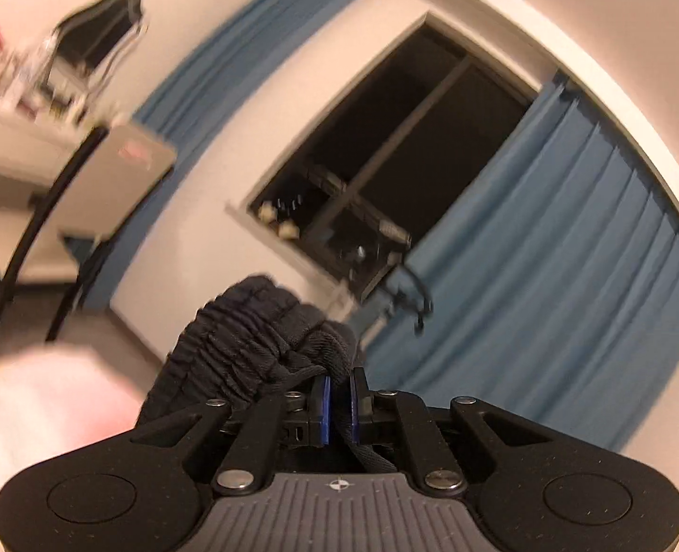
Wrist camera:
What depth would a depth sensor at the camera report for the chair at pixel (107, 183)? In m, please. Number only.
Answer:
0.74
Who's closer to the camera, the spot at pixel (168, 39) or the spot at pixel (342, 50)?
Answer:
spot at pixel (168, 39)
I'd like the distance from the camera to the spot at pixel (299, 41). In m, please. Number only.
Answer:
1.47
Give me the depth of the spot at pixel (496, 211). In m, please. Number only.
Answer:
1.45
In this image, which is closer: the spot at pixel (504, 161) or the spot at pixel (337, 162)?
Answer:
spot at pixel (504, 161)
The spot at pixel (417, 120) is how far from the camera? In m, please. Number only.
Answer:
1.63
